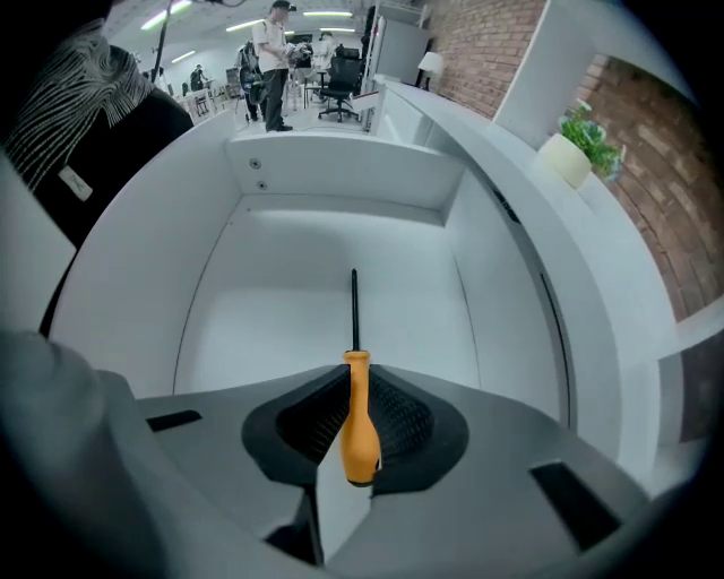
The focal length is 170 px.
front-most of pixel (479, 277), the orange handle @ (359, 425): The orange handle @ (359, 425)
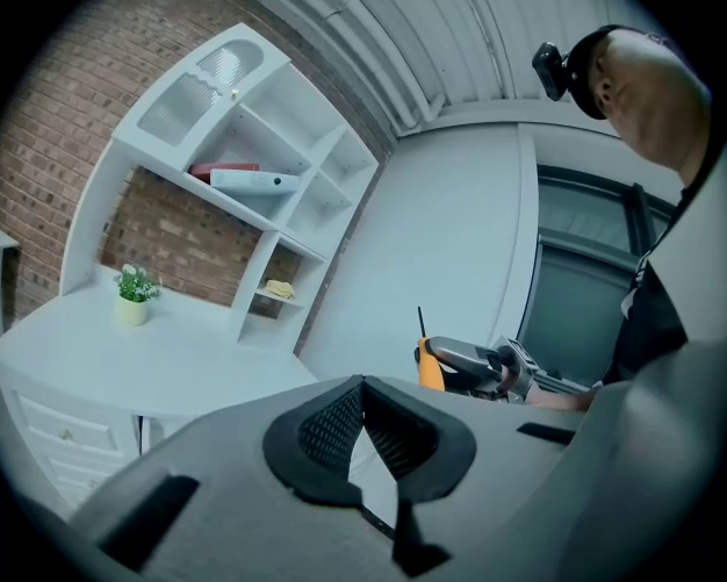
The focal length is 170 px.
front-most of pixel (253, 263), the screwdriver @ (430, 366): The screwdriver @ (430, 366)
